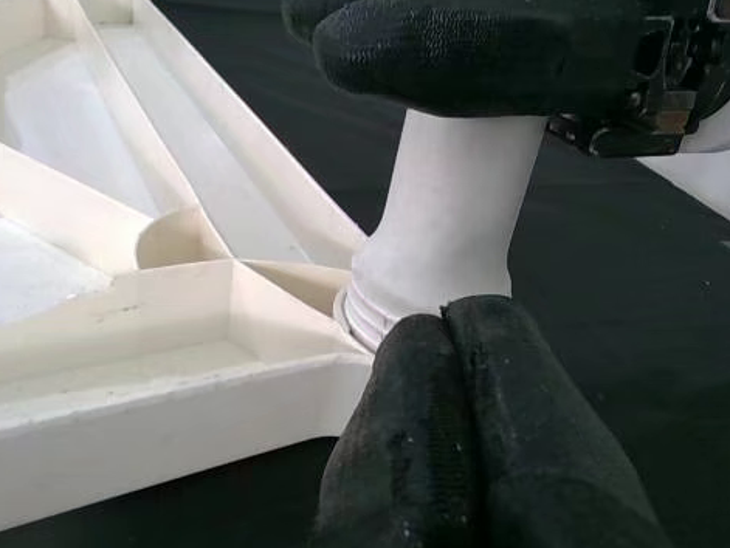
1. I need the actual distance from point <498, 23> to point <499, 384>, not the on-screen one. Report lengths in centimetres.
around 8.2 centimetres
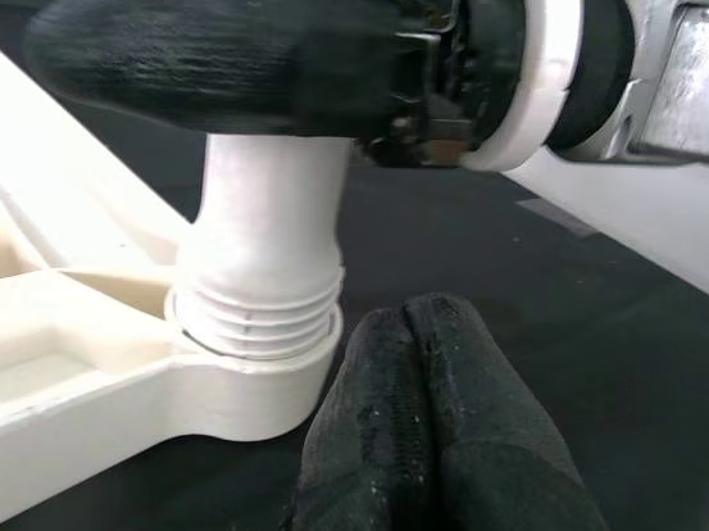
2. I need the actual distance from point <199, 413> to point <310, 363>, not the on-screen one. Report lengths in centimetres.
around 4.4 centimetres
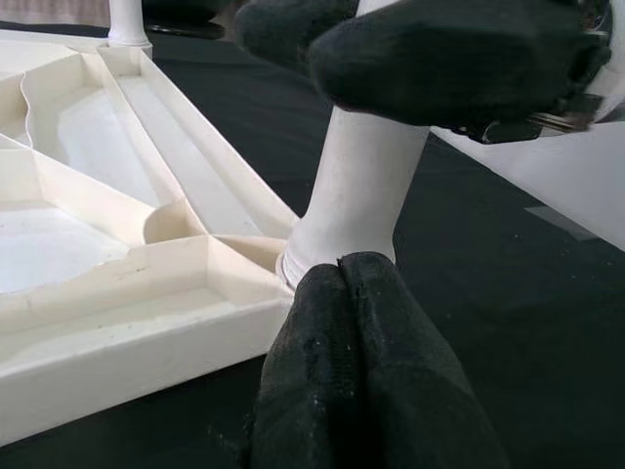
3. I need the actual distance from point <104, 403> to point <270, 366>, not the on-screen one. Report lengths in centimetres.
around 12.3 centimetres
